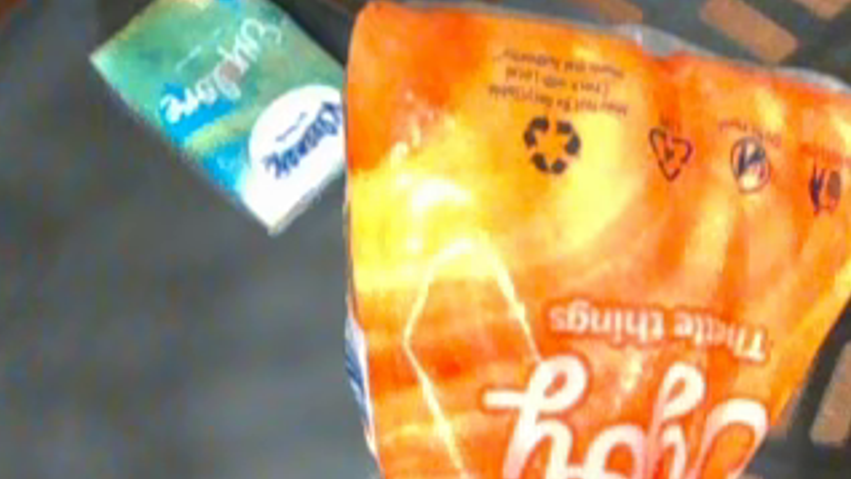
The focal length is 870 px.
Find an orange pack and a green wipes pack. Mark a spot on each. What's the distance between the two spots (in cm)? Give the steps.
Orange pack: at (624, 204), depth ≈ 7.0 cm
Green wipes pack: at (215, 65), depth ≈ 25.5 cm
Gap in the image plane ≈ 11.6 cm
Depth gap = 25.5 - 7.0 = 18.5 cm
Distance = sqrt(gap in the image plane^2 + depth gap^2) = sqrt(11.6^2 + 18.5^2) = 21.8 cm
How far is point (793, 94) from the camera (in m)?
0.07
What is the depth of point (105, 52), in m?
0.25
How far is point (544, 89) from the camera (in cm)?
7.0
